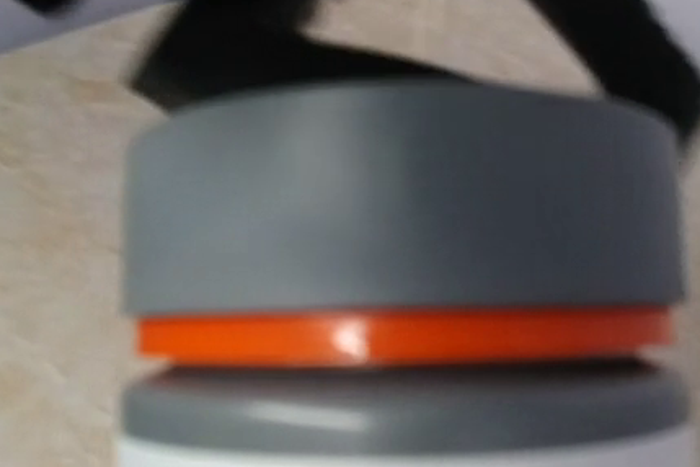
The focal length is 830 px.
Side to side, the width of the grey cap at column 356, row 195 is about 1.5 cm.
